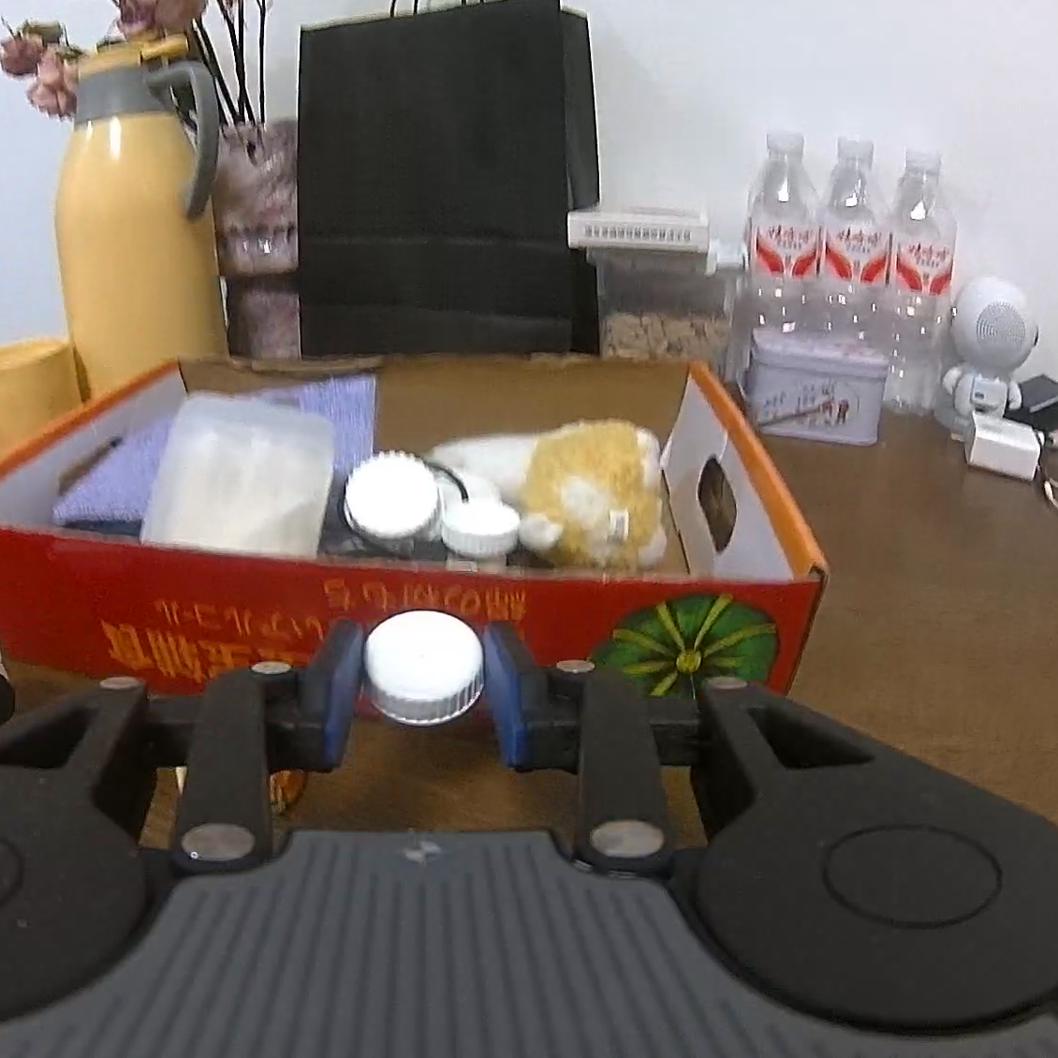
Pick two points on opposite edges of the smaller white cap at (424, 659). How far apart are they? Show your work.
Physical size ≈ 2.4 cm
Opposite edges: (424, 610), (424, 727)
Size in the image = 727 - 610 = 117 px
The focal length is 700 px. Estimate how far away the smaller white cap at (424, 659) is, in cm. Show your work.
Distance = focal length × physical size / size in the image = 700 × 2.4 / 117 = 14.4 cm
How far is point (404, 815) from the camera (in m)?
0.192
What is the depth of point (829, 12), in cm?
42.4
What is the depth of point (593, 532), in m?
0.251
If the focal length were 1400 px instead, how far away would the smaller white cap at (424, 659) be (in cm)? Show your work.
Distance = focal length × physical size / size in the image = 1400 × 2.4 / 117 = 28.7 cm
